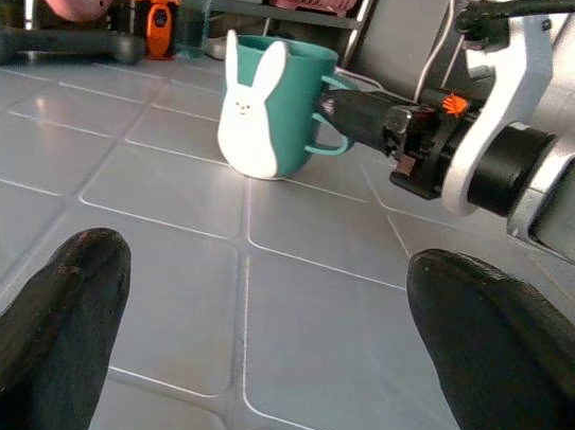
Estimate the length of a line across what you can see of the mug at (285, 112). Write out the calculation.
Physical span ~ 10.4 cm
Endpoints: (279, 178), (292, 40)
Span in the image = sqrt((292 - 279)**2 + (178 - 40)**2) = 139 px
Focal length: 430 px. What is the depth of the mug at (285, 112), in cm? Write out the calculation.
Depth = focal length * physical span / span in the image = 430 * 10.4 / 139 = 32.2 cm
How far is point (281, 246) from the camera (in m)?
0.266
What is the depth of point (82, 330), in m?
0.072
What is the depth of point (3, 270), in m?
0.199
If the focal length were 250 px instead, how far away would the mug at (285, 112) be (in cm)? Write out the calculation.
Depth = focal length * physical span / span in the image = 250 * 10.4 / 139 = 18.7 cm
